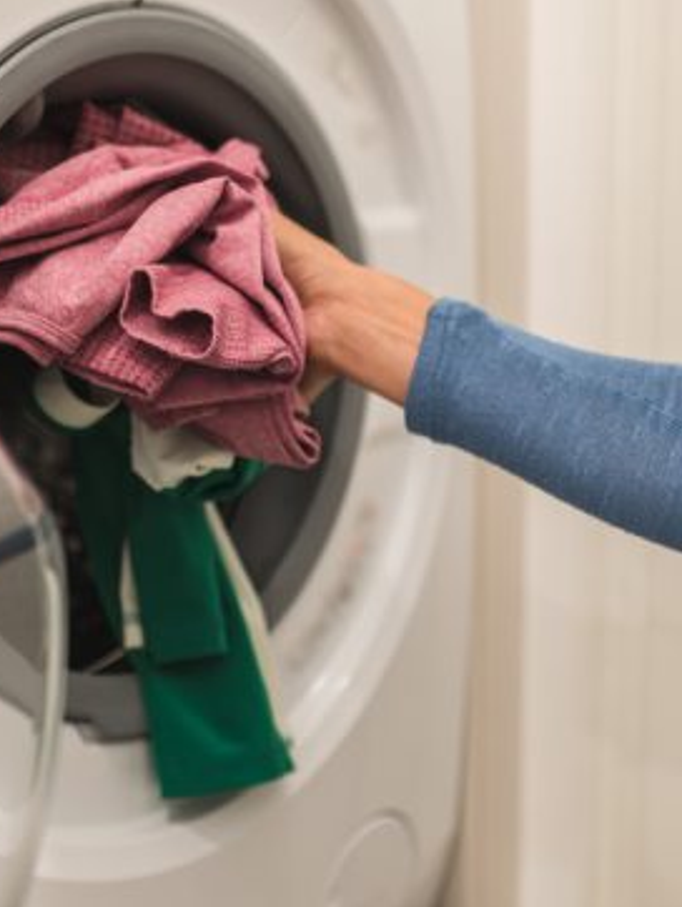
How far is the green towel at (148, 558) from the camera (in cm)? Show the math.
Edges: (56, 370), (194, 801)
True size ≈ 27.3 cm
Size in the image = √((194 - 56)² + (801 - 370)²) = 453 px
Focal length ≈ 1370 px
Depth = focal length × true size / size in the image = 1370 × 27.3 / 453 = 82.6 cm
